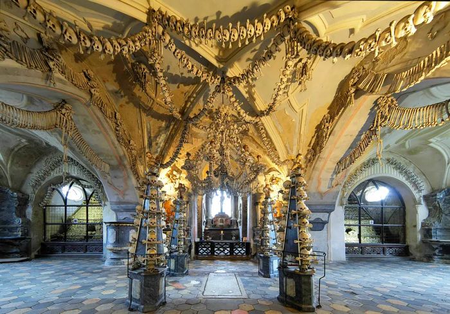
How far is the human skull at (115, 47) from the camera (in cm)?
340.2
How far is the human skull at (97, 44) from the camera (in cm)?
327.9
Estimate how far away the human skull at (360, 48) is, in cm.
312.5
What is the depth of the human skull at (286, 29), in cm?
380.3
